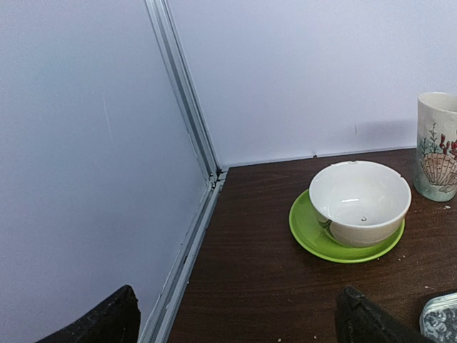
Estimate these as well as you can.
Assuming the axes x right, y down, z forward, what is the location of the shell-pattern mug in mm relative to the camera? (274, 1, 248)
